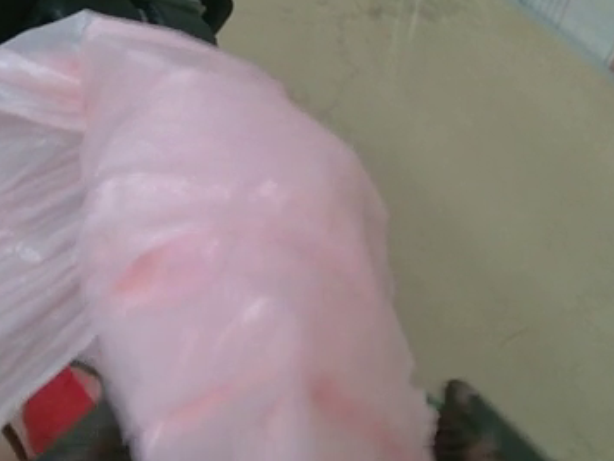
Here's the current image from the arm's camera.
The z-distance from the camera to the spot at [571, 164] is 50.0 centimetres.
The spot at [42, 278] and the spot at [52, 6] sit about 4.9 centimetres from each other.
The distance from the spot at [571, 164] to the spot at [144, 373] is 47.4 centimetres.
